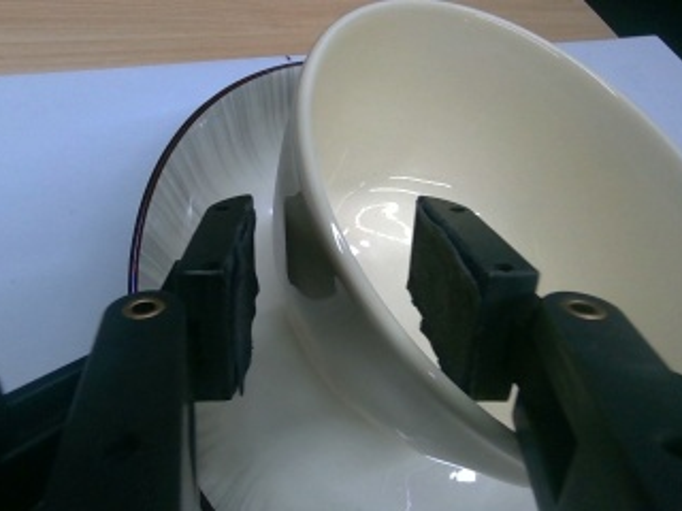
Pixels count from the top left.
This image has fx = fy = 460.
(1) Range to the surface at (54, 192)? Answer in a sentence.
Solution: That's 13.2cm.
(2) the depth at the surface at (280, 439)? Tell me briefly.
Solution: Maybe 11.8cm.
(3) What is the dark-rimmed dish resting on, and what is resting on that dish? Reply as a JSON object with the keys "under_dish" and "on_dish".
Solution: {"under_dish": "white paper", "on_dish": "cream bowl"}
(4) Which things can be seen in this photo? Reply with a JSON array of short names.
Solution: ["cream bowl", "white plate with a dark rim", "white paper", "wooden surface", "black gripper fingers"]
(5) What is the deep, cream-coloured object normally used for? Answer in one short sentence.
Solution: It is normally used for holding or serving food.
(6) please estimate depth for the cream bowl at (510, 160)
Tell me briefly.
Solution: 14.1cm or so.
